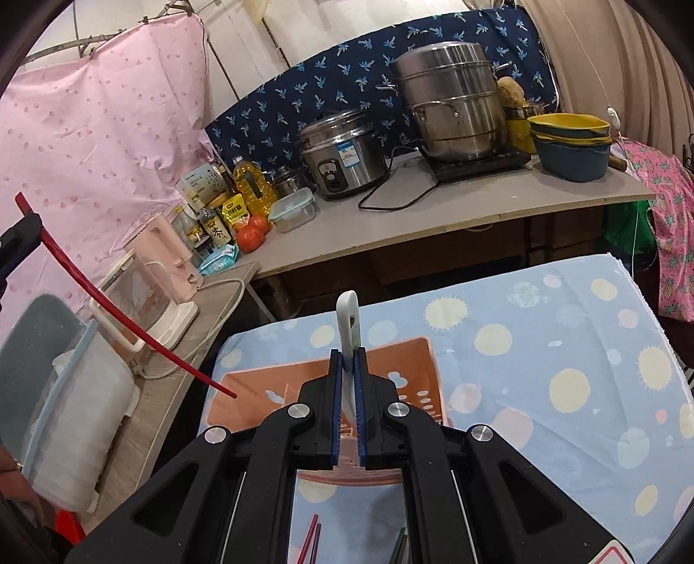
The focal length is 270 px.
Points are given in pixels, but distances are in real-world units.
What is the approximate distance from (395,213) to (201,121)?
102.6 cm

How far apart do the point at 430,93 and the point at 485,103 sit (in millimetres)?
142

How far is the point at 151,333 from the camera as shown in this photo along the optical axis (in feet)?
1.60

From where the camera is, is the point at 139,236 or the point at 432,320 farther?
the point at 139,236

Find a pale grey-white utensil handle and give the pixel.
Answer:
[348,320]

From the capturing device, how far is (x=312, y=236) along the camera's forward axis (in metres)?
0.68

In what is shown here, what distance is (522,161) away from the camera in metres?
0.54

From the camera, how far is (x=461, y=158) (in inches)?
23.47

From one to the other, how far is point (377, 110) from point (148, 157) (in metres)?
0.89

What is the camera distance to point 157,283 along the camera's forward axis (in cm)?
52.4

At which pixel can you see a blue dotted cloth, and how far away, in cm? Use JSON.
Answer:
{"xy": [542, 347], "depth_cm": 25.6}

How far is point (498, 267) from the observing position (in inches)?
27.04

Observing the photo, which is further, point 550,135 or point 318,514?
point 550,135

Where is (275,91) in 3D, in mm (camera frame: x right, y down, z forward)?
(-292, -795, 820)

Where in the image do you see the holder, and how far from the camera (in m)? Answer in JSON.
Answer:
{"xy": [390, 360], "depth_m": 0.186}

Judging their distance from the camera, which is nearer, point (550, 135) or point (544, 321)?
point (544, 321)

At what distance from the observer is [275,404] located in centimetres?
24.3

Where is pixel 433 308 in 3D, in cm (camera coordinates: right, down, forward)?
(12.4, 2.5, 38.1)

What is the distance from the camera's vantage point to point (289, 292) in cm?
84.1

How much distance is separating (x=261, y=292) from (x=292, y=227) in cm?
21.5
